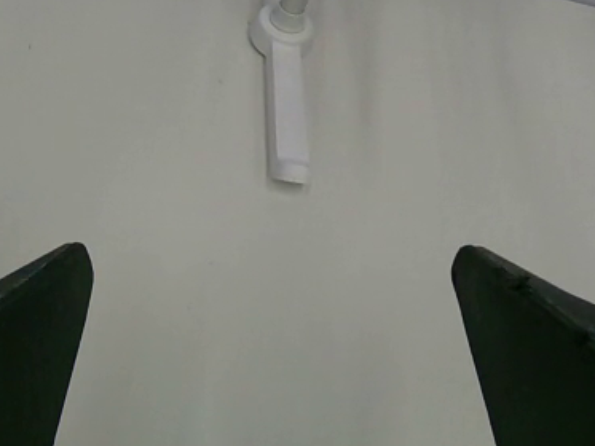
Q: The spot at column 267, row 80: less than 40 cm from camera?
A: no
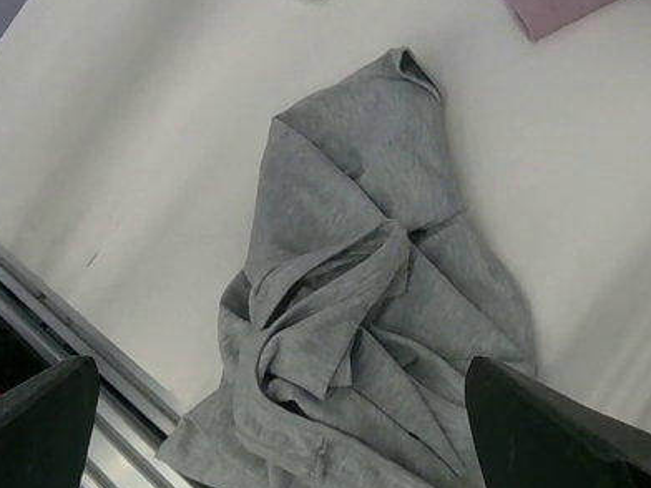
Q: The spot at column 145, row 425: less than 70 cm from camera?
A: yes
